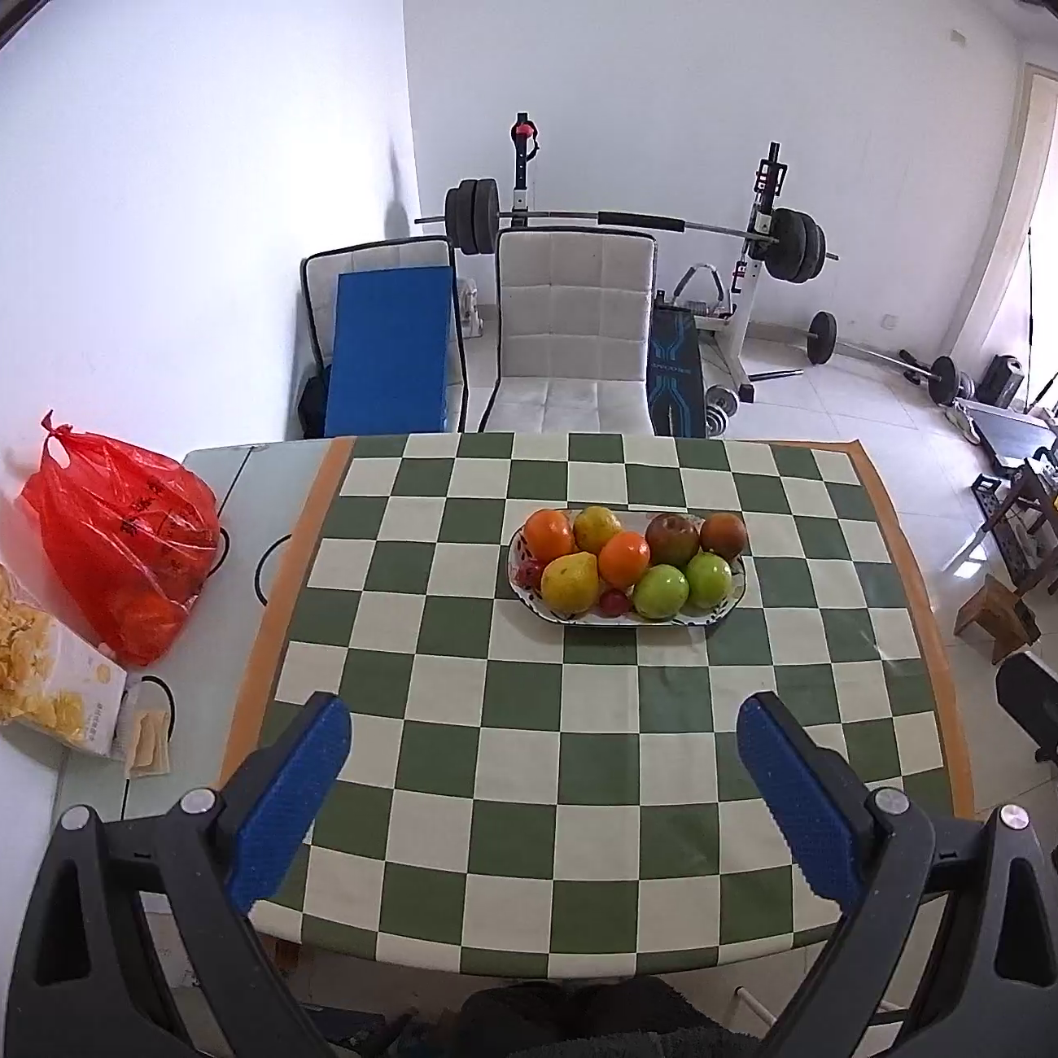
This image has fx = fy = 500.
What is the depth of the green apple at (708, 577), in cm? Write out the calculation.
True span ≈ 6.0 cm
Endpoints: (704, 552), (714, 606)
Apparent span = sqrt((714 - 704)^2 + (606 - 552)^2) = 55 px
Distance = focal length * true span / apparent span = 500 * 6.0 / 55 = 54.5 cm
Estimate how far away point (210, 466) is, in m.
0.708
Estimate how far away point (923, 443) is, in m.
1.879
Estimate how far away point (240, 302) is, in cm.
81.5
